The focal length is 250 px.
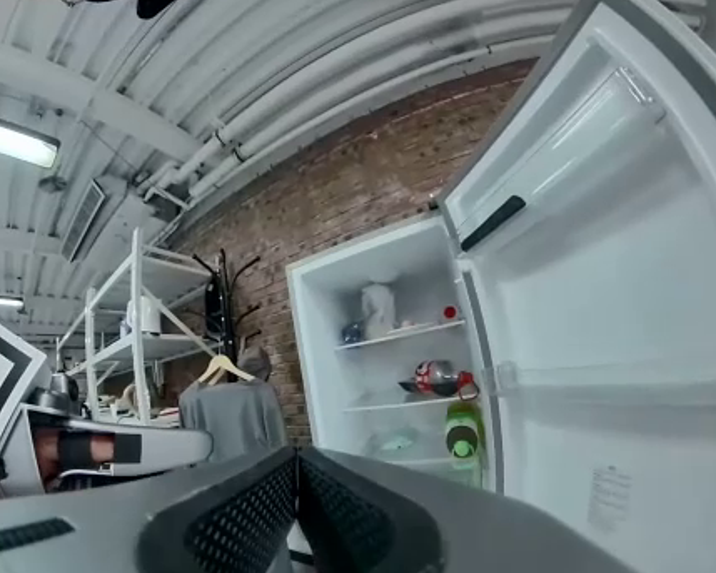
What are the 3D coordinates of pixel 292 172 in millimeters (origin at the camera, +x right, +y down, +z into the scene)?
(-406, -773, 1621)

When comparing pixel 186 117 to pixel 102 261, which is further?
pixel 102 261

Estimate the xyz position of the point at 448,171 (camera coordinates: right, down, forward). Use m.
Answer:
(0.458, -0.574, 1.251)

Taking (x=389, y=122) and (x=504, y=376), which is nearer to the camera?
(x=504, y=376)

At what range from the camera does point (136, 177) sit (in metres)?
1.603

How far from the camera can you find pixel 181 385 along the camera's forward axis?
5.326 feet

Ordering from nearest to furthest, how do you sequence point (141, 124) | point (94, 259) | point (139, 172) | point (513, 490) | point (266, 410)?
point (513, 490), point (266, 410), point (141, 124), point (139, 172), point (94, 259)

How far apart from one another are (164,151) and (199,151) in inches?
10.51

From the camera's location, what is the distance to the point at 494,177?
39.7 centimetres

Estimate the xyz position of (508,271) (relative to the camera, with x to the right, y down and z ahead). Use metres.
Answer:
(0.247, -0.030, 0.408)

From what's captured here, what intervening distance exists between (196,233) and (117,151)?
95.0 centimetres

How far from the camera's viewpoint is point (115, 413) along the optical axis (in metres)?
1.079

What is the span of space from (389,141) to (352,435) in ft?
4.845

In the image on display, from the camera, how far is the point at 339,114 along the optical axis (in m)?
1.406

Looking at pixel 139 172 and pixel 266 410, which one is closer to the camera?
pixel 266 410

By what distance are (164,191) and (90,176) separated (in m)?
0.758

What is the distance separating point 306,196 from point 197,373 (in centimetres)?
150.2

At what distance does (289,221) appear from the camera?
60.66 inches

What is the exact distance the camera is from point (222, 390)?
32.88 inches

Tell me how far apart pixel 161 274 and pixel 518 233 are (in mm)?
1687

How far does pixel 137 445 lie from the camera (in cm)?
9.7

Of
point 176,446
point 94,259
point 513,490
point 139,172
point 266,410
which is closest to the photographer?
point 176,446

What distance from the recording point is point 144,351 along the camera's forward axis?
47.43 inches
